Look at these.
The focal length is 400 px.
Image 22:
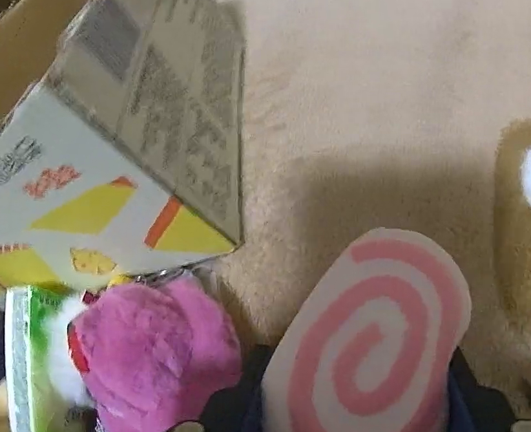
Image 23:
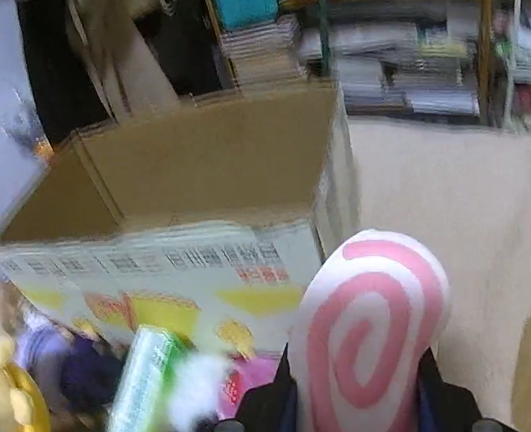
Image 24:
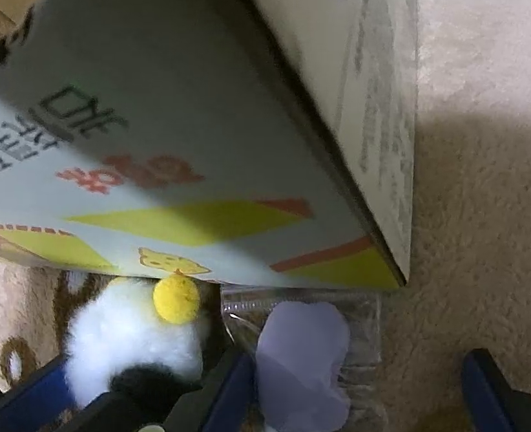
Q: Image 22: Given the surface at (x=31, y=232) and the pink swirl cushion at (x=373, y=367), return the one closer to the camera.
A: The pink swirl cushion at (x=373, y=367).
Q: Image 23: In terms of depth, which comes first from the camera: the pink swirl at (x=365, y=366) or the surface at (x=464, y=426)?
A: The surface at (x=464, y=426).
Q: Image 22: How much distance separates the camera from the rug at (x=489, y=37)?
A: 0.176 metres.
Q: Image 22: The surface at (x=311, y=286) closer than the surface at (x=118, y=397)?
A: No.
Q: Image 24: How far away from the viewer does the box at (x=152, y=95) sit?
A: 0.036 metres.
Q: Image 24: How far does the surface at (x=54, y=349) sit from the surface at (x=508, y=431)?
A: 0.201 metres.
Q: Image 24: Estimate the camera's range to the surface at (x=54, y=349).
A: 0.179 metres.
